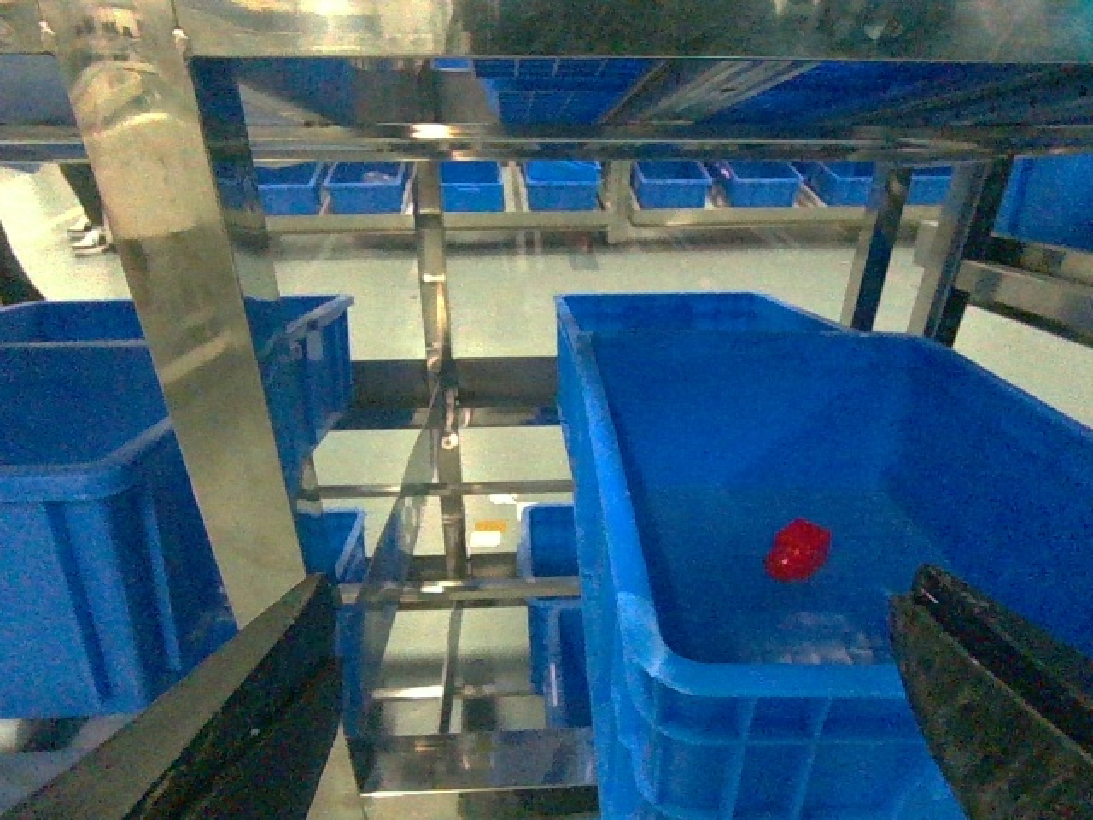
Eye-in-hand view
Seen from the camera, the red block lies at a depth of 558 mm.
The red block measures 48 mm across.
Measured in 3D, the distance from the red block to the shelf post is 481 mm.
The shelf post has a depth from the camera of 235 mm.
